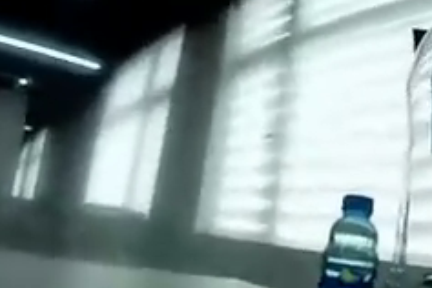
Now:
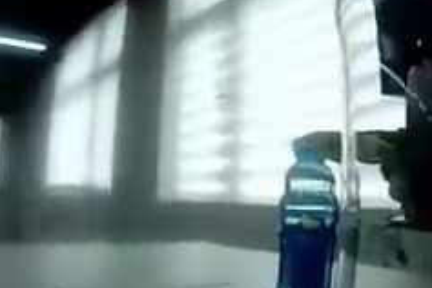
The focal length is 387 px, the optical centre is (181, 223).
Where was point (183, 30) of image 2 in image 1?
[237, 66]
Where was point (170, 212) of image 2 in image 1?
[207, 245]
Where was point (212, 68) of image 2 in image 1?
[262, 107]
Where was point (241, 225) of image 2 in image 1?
[276, 266]
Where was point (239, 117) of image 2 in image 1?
[284, 159]
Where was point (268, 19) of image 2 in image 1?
[321, 64]
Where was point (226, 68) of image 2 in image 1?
[276, 108]
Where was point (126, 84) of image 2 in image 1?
[176, 113]
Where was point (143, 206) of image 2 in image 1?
[180, 236]
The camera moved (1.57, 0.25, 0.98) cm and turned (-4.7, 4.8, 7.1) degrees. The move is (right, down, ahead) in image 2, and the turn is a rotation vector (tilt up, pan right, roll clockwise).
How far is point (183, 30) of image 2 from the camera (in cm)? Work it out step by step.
Match in image 1: (237, 66)
Lens distortion: too large to triangulate
Depth by eye ≈ 235.6 cm
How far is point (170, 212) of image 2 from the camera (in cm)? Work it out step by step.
Match in image 1: (207, 245)
Lens distortion: small
Corrected for the turn = (207, 245) rotated by (4.7, -4.8, -7.1) degrees = (175, 212)
Disparity in x = 175 - 170 = 5 px, too small to triangulate
Depth by eye ≈ 234.8 cm
